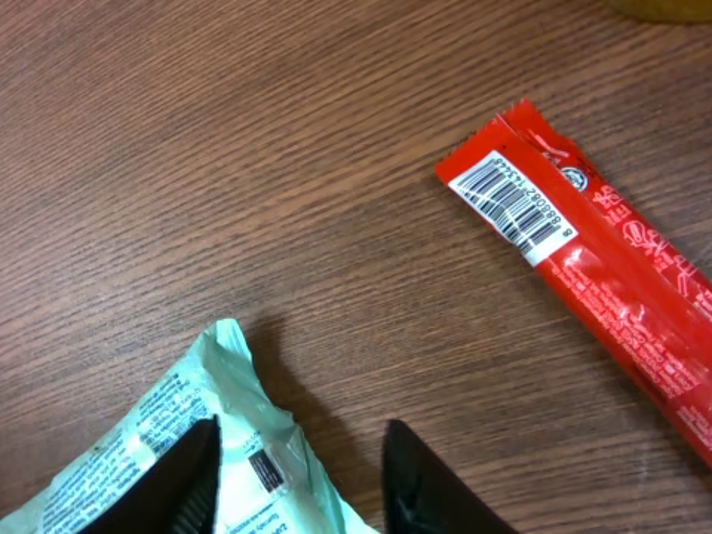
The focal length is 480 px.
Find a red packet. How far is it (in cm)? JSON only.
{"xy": [680, 338], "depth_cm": 11.2}
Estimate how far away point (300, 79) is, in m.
0.163
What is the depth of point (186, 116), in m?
0.176
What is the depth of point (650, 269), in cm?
11.6
